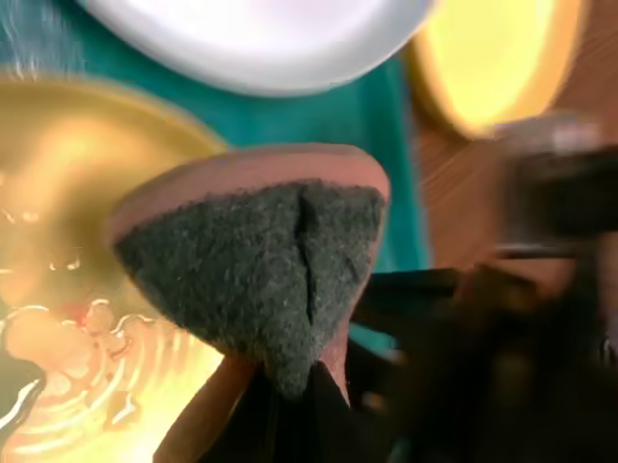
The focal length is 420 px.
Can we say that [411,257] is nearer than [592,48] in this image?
Yes

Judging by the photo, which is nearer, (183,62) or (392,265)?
(183,62)

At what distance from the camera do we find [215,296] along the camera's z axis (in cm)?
8.6

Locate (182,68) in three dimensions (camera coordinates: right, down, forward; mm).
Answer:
(-45, -58, 148)

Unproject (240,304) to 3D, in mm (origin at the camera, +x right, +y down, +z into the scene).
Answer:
(-14, 15, 85)

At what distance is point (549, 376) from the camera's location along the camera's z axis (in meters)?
0.125

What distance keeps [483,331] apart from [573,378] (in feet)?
0.090

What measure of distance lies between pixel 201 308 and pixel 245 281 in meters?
0.011

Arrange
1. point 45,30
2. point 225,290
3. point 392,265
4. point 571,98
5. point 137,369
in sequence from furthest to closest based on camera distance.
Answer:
point 571,98 → point 392,265 → point 137,369 → point 45,30 → point 225,290

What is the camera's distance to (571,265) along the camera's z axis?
11.8 cm

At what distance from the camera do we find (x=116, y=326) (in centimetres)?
15.4

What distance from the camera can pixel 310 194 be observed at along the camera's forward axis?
3.55 inches

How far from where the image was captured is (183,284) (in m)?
0.087

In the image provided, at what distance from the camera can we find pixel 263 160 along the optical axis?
93 mm

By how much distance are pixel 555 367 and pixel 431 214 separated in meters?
0.152

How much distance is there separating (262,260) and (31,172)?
0.093 meters

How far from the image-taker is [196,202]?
8.8 centimetres

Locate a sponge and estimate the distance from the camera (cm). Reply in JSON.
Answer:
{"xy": [251, 251], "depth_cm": 8.7}
